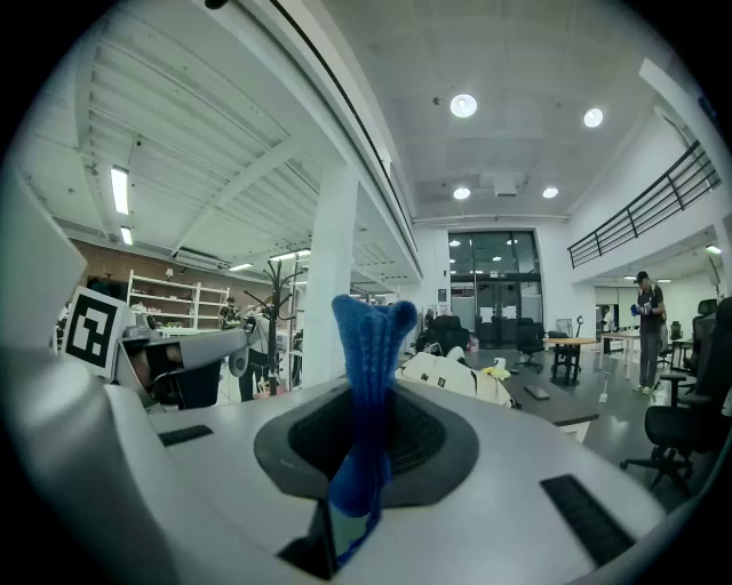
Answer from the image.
Question: Let me know the depth of point x=510, y=205. [centimeters]
Answer: 474 cm

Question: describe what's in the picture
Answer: A fisheye view of a large, high-ceilinged workspace with desks, office chairs and a standing person, with a blue item in front of the camera.

Question: How much more depth does the spot at x=452, y=375 have than the blue cloth at x=368, y=394? [centimeters]
Answer: 57 cm

Question: From where this photo was taken, how far away is point x=301, y=198? [centimeters]
Answer: 208 cm

Question: Estimate the camera's range to point x=491, y=249. [centimeters]
Answer: 557 cm

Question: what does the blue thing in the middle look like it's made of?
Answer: It looks like soft fabric.

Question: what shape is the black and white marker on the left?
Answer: It's square.

